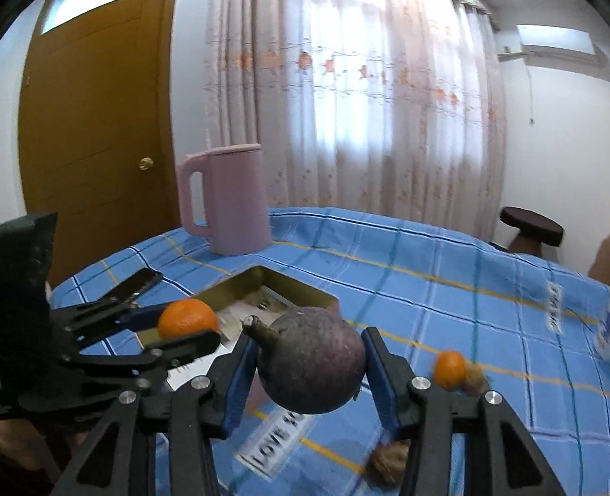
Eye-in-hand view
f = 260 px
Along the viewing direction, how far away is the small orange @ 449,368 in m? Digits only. 0.197
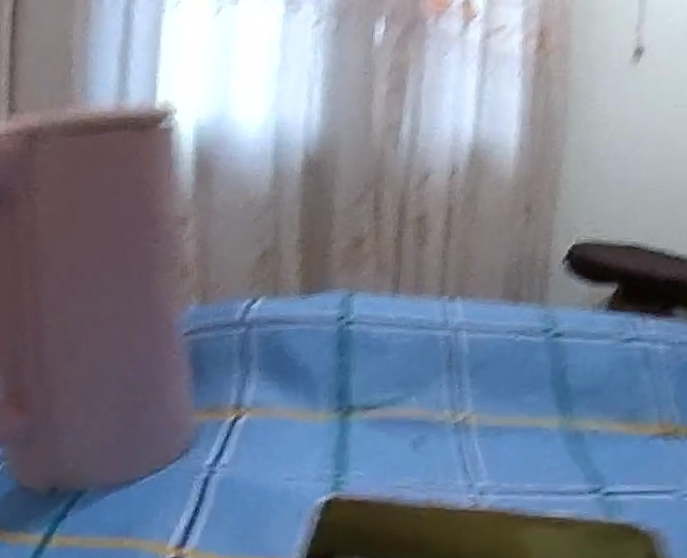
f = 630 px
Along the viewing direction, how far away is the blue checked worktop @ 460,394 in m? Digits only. 0.429
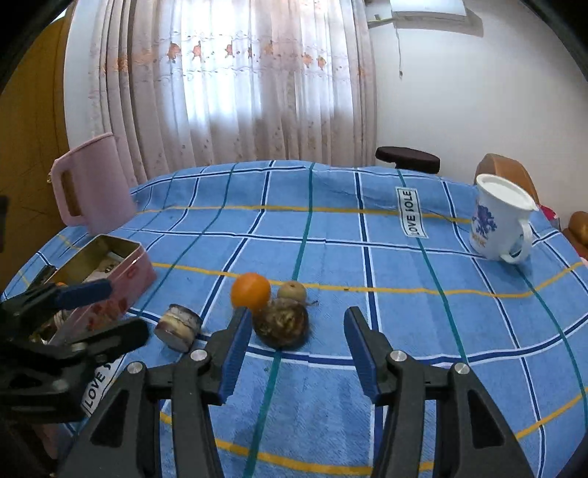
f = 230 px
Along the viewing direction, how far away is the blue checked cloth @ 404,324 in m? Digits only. 0.168
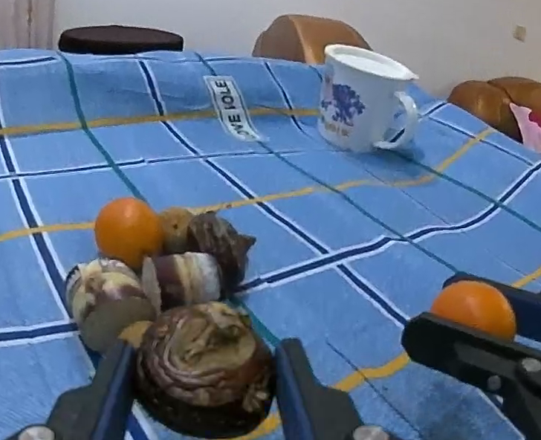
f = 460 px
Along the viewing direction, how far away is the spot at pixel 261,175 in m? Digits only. 0.369
